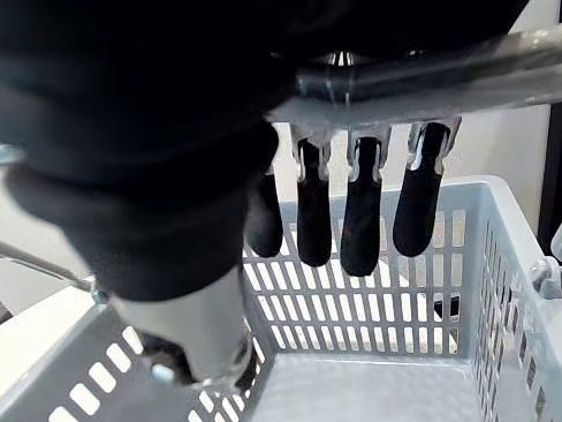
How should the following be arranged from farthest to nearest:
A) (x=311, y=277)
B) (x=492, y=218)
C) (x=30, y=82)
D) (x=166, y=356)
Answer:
1. (x=311, y=277)
2. (x=492, y=218)
3. (x=166, y=356)
4. (x=30, y=82)

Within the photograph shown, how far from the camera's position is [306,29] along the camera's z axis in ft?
0.211

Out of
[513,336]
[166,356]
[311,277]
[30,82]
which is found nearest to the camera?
[30,82]

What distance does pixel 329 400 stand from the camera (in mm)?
372

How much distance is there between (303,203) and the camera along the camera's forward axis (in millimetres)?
141

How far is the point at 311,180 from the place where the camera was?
13.3 centimetres

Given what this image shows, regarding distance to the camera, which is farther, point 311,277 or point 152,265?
point 311,277

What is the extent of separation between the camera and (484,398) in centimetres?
29.9

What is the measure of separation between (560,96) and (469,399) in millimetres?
361

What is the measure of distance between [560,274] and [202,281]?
0.575ft

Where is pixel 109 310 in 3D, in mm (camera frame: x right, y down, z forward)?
(-126, 74, 267)

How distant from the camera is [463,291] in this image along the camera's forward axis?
32.0cm

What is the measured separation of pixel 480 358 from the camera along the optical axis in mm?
305

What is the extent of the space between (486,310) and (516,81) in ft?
0.884

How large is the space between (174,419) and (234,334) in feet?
0.857

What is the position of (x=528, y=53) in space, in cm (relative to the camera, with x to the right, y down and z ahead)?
(4.8, -3.0, 6.4)

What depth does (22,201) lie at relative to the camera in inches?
2.42

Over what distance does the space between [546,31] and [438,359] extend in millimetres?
383

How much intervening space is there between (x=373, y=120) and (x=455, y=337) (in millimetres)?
357

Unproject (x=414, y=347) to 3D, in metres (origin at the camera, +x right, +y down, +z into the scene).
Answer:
(0.148, 0.151, 0.377)

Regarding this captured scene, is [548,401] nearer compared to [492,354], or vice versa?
[548,401]

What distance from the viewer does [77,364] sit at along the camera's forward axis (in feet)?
0.790
